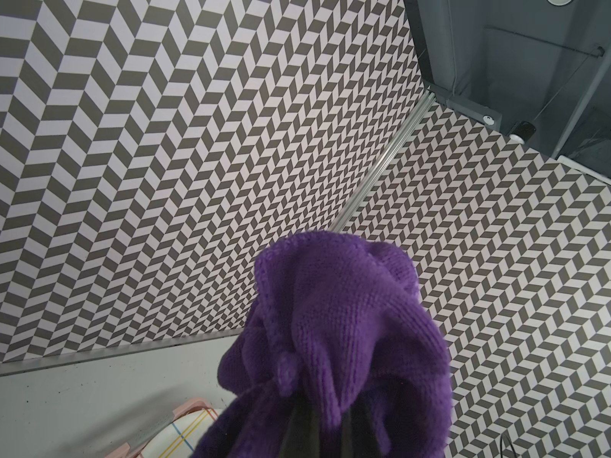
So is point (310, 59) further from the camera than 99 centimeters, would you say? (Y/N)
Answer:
N
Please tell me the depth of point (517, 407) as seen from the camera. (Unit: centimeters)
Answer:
65.0 centimeters
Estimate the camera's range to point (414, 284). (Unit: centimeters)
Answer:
9.0 centimeters
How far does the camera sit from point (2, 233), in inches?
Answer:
13.8 inches
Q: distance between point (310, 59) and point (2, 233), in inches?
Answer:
21.8 inches
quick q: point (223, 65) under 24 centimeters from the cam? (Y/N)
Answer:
N
